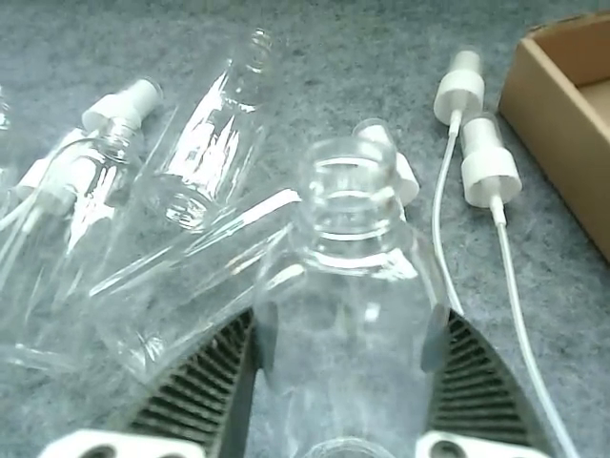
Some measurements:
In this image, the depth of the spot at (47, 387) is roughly 168 mm.
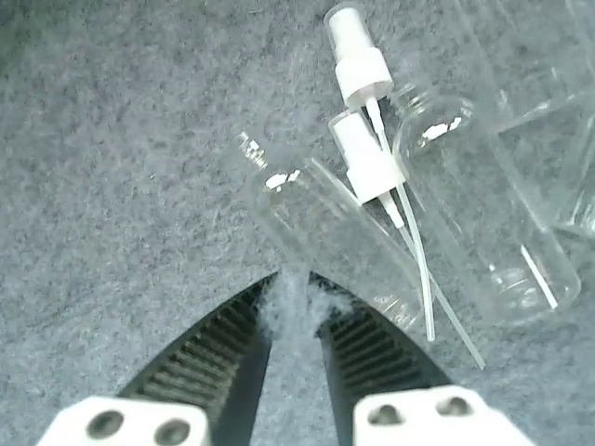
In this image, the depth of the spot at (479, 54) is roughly 195 mm.
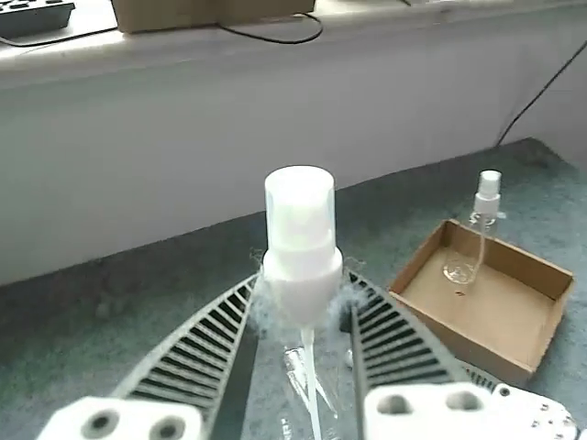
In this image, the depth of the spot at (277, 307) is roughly 118 mm.
